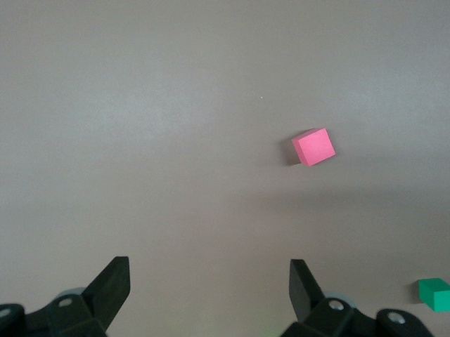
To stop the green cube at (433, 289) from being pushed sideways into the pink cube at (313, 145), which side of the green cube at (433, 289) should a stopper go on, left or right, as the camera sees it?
left
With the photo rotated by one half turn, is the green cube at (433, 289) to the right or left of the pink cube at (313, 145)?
left
